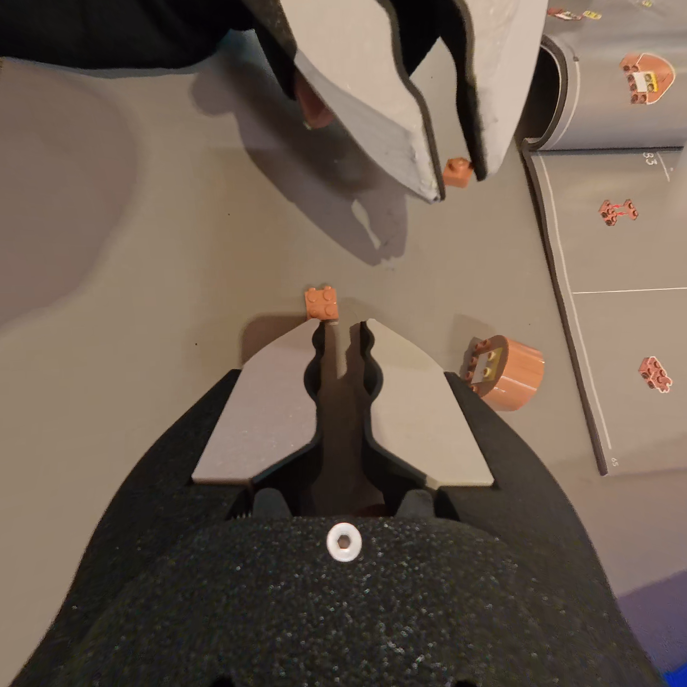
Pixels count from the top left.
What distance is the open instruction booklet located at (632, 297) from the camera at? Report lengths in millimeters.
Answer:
Depth: 162 millimetres.
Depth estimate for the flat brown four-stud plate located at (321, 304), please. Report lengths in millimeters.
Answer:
Estimated at 147 millimetres.
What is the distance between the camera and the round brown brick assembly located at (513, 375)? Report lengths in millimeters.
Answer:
Close to 119 millimetres.
